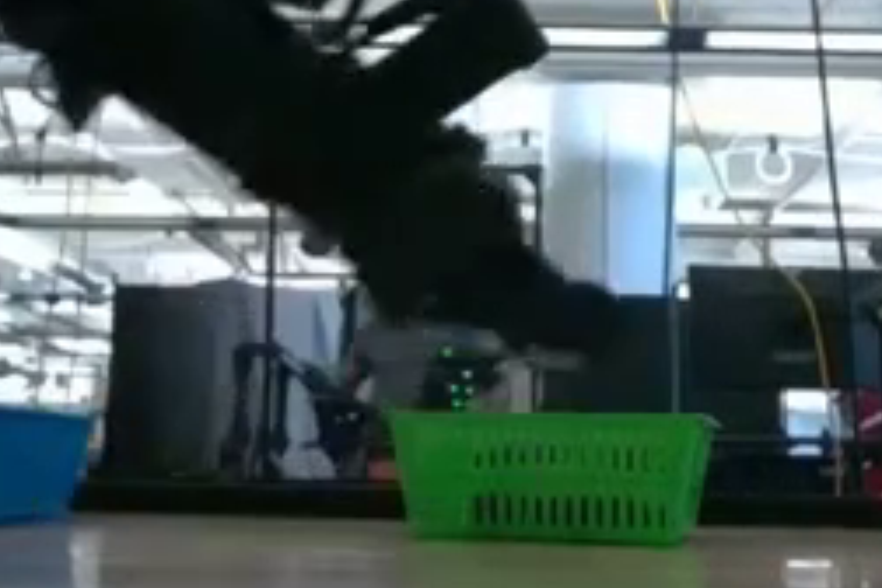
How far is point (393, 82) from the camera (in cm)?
38.6
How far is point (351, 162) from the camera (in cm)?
38.7
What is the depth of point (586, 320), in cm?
41.9
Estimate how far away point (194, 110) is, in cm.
38.6
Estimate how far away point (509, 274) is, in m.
0.410
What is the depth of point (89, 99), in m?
0.387
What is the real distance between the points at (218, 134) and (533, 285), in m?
0.121
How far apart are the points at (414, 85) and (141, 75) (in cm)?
9.2
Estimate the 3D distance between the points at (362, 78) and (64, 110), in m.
0.100
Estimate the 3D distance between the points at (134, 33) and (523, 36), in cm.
12.9
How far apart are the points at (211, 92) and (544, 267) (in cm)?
12.9
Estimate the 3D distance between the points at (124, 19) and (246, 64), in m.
0.042
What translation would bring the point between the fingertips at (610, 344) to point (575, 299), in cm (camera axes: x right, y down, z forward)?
-1.4, -1.7, -1.6
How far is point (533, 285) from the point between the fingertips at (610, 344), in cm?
4.2
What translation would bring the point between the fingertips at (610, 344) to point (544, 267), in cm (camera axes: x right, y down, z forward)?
-2.6, -2.7, -2.4
